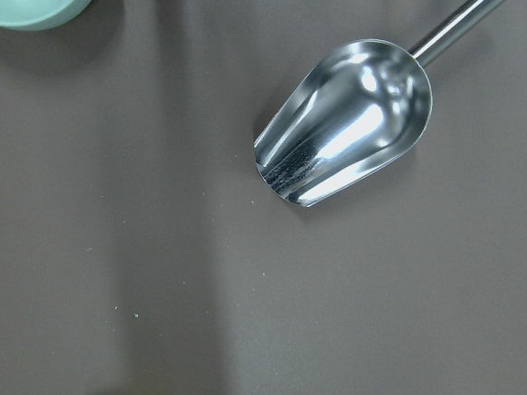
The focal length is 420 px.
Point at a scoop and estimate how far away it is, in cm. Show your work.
Location: (348, 128)
Endpoints: (356, 41), (429, 114)
Apparent size = sqrt((429 - 356)^2 + (114 - 41)^2) = 103 px
Actual size ≈ 8.0 cm
Distance = focal length * actual size / apparent size = 420 * 8.0 / 103 = 32.6 cm
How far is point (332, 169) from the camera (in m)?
0.34
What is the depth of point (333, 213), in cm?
36.6
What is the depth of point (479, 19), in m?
0.32
